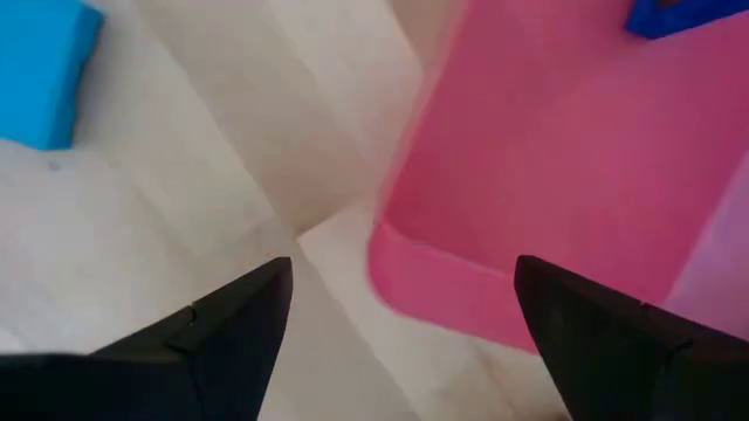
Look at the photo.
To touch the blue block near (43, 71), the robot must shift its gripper 139 mm left, 54 mm up and 61 mm forward.
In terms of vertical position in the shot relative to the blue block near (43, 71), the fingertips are further down.
